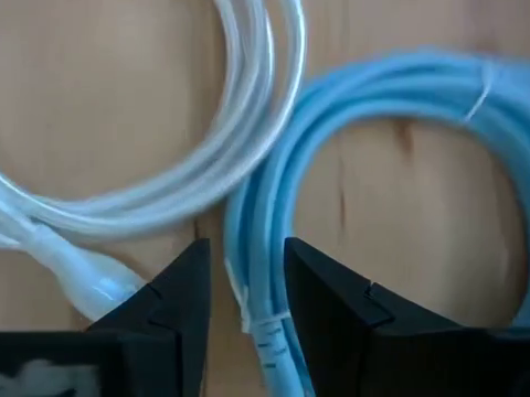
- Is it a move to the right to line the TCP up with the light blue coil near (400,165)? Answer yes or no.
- Yes.
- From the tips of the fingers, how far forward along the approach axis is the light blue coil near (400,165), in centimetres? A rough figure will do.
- Still 4 cm.
